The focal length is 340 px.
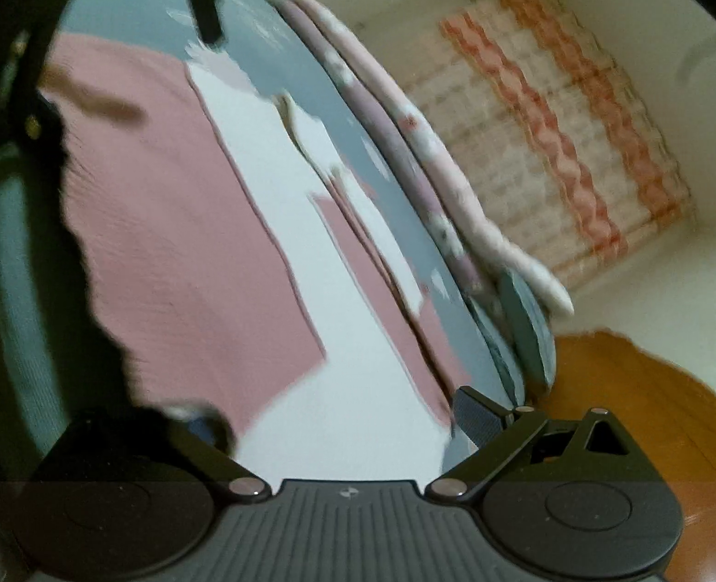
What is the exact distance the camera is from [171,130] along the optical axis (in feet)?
0.633

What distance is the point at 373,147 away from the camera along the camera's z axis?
101.6cm

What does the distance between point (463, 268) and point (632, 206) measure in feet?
6.780

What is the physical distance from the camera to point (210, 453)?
66mm

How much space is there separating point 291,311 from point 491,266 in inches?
39.77

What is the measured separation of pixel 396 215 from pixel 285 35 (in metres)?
0.730

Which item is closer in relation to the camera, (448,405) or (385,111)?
(448,405)

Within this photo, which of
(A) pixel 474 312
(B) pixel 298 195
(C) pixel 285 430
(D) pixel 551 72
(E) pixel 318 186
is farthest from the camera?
(D) pixel 551 72

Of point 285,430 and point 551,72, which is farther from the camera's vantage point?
point 551,72

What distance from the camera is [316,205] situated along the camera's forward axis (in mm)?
342

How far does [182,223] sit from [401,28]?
3.083m

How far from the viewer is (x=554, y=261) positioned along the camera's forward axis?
7.406 feet

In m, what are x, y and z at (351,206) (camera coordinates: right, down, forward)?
(-0.008, -0.107, 0.423)

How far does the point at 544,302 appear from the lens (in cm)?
102.1

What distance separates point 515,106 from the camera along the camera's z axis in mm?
2156

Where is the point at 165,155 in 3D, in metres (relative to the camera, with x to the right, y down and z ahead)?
(-0.118, -0.086, 0.178)

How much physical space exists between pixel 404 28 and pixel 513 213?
5.955 ft

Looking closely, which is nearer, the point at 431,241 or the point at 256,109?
the point at 256,109

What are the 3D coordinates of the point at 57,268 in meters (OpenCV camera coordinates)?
(-0.119, -0.011, 0.097)

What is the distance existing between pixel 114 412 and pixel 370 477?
0.530 feet

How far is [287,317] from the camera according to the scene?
214 millimetres

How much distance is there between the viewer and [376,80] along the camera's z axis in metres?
1.144

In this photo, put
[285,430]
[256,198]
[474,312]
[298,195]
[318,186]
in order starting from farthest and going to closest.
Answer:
1. [474,312]
2. [318,186]
3. [298,195]
4. [256,198]
5. [285,430]
